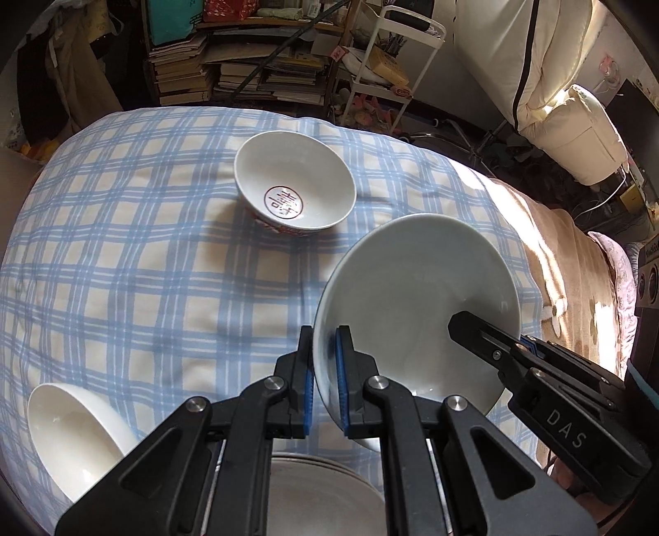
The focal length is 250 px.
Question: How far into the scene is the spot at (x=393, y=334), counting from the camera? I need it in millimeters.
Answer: Roughly 141 millimeters from the viewpoint.

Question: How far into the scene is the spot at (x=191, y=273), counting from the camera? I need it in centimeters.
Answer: The camera is 19.6 centimeters from the spot at (x=191, y=273).

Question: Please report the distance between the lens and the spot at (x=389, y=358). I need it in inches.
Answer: Somewhere near 5.5 inches.

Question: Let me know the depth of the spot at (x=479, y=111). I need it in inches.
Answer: The spot at (x=479, y=111) sits about 39.9 inches away.

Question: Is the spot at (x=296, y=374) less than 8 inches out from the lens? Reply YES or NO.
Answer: YES

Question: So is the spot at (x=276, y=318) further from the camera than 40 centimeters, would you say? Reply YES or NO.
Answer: NO

